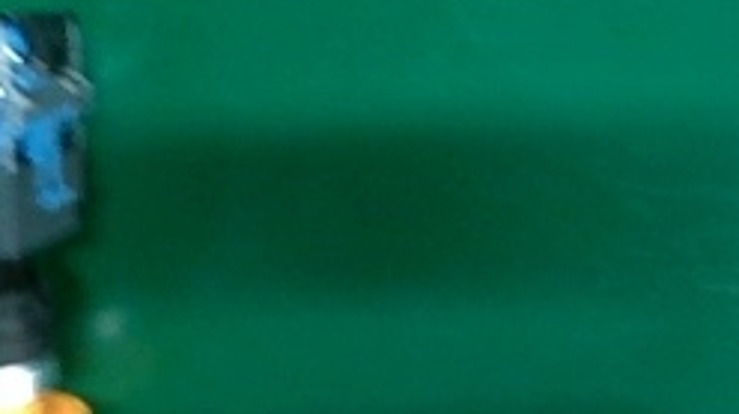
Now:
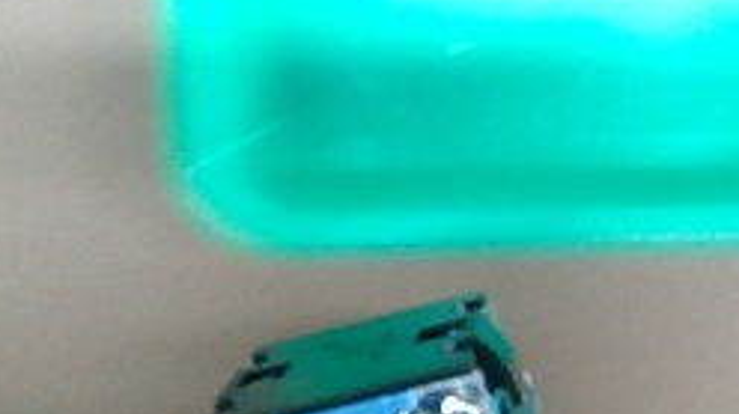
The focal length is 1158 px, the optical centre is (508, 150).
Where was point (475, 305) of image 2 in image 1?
moved
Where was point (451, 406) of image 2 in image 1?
moved
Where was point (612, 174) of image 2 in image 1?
out of view
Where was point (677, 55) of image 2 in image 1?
out of view
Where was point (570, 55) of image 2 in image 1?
out of view
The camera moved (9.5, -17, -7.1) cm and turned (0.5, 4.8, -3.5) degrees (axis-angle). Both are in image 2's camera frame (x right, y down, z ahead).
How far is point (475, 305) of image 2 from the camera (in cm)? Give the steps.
In image 1: it moved, so can't triangulate
Depth by eye ≈ 15.6 cm
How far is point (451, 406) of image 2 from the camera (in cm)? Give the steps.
In image 1: it moved, so can't triangulate
Depth by eye ≈ 12.7 cm
